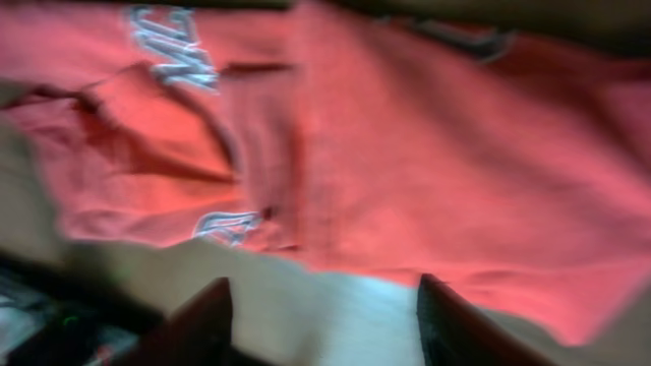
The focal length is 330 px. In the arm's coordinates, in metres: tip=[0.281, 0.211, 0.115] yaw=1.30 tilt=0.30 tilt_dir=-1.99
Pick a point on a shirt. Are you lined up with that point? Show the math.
Shirt: pixel (427, 142)
Going straight down, the gripper lands at: (376, 182)
Gap right in the image ≈ 0.024 m
Gap up in the image ≈ 0.024 m
Image right, in the arm's axes = (cos(yaw), sin(yaw)) = (cos(1.30), sin(1.30)) = (0.267, 0.964)
Image up, in the arm's axes = (-sin(yaw), cos(yaw)) = (-0.964, 0.267)
Move = gap right · image right + gap up · image up = 0.024 · (0.267, 0.964) + 0.024 · (-0.964, 0.267) = (-0.017, 0.030) m
New position = tip + move = (0.281, 0.211) + (-0.017, 0.030) = (0.264, 0.241) m
Distance to move = √((-0.017)² + 0.030²) = 0.034 m
Lined up (within 0.02 m)? 0.034 ≥ 0.02, so no
